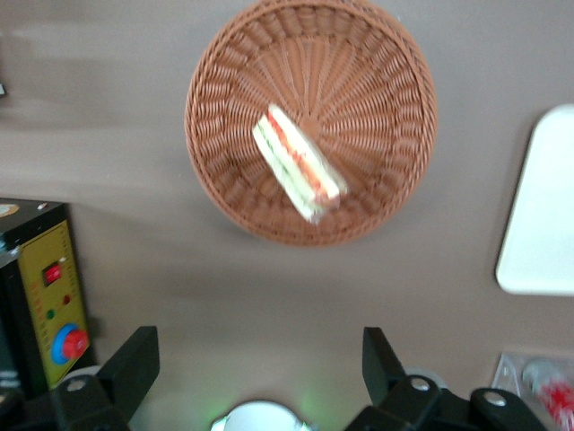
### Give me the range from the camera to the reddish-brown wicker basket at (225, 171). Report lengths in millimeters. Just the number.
460

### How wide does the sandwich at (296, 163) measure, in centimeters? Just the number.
5.7

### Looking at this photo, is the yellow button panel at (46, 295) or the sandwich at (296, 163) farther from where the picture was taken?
yellow button panel

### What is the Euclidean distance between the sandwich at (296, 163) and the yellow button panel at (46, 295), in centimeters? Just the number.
38.9

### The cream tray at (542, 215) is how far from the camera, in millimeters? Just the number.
485

